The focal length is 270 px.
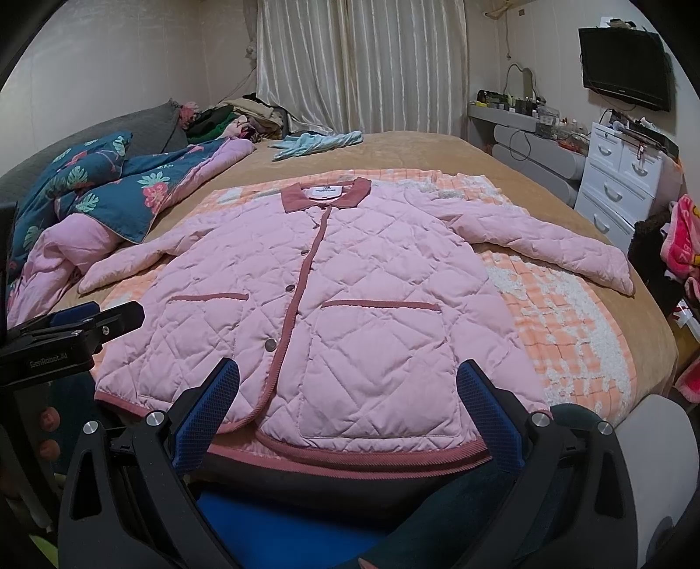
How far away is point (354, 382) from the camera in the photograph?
0.220 meters

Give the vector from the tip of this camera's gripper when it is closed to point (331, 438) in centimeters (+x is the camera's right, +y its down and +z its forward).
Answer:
(-1.5, 9.0, 7.0)

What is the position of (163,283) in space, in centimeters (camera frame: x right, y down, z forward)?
(-31.3, -0.7, 37.8)

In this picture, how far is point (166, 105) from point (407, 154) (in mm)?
2121

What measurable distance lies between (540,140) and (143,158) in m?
2.369

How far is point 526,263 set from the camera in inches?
15.47

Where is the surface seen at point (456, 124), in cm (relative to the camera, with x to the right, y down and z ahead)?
(120.6, -179.7, 240.0)

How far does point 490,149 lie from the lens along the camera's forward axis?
2.261 meters

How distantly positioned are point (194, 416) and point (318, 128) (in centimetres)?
294.6

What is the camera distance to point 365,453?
7.41 inches

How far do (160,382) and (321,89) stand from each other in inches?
115.60

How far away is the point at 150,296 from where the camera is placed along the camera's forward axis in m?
0.350

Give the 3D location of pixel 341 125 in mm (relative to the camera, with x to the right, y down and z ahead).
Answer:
(-74, -1722, 2497)

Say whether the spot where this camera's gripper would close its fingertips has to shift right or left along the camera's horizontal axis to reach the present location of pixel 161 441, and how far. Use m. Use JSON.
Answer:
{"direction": "left", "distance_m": 0.056}

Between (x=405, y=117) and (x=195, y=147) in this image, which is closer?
(x=195, y=147)

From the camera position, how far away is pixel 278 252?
1.436 feet

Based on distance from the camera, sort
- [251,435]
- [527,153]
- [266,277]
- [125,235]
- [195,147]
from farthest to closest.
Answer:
[527,153]
[195,147]
[125,235]
[266,277]
[251,435]

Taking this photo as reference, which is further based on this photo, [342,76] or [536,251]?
[342,76]

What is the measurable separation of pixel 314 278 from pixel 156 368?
24.1cm

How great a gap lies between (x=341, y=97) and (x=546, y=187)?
2.139m

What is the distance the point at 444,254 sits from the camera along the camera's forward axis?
1.247 ft

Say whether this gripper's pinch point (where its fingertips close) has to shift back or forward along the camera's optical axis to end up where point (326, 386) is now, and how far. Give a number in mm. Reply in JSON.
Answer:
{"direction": "forward", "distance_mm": 94}

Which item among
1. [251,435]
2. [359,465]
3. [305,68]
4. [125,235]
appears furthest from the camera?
[305,68]

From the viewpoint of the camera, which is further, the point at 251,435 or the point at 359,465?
the point at 251,435

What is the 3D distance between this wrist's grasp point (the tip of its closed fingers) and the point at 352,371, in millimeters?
106

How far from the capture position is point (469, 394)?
95mm

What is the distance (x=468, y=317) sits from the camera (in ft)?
0.869
